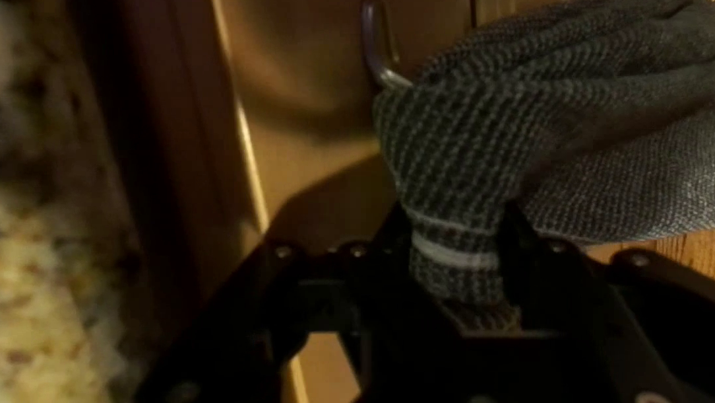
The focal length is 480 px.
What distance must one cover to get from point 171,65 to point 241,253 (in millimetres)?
52

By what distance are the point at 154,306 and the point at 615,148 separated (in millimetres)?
156

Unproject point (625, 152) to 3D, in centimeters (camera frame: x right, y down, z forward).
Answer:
(9.5, -1.8, 17.1)

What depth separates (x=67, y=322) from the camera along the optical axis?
0.253 ft

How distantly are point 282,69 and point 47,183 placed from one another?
71 millimetres

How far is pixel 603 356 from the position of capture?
79 millimetres

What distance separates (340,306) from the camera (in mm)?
117

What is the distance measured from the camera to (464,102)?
139 millimetres

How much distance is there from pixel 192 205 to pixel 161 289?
0.026 meters

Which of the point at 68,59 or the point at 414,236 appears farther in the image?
the point at 414,236

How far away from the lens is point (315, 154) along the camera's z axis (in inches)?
5.69

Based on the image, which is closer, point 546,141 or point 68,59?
point 68,59

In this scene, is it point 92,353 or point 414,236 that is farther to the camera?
point 414,236

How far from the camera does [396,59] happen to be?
6.29 inches

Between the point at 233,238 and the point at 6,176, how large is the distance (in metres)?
0.065

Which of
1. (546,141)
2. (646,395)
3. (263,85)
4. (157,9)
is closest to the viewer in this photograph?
(646,395)

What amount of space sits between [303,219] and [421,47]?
0.081 metres

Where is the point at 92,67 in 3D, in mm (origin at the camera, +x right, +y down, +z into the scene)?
(-49, -25, 89)

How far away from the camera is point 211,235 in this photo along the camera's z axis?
0.127 metres

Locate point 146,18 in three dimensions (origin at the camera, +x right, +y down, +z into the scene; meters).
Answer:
(-0.046, -0.040, 0.104)

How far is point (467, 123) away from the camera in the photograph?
0.455 feet

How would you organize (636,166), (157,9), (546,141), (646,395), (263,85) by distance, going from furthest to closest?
(636,166)
(546,141)
(263,85)
(157,9)
(646,395)

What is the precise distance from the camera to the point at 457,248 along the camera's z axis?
0.142 metres
